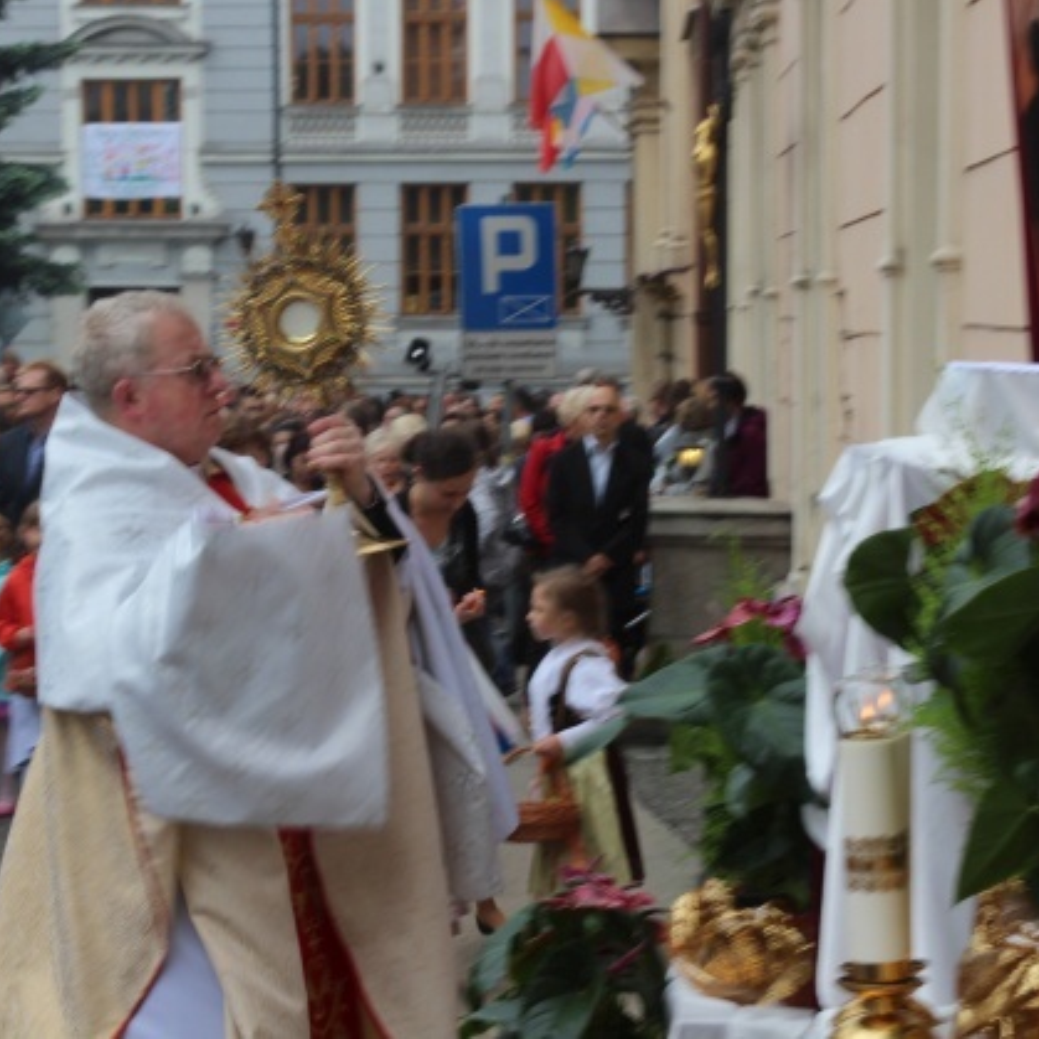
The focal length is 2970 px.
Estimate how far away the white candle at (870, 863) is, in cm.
381.8
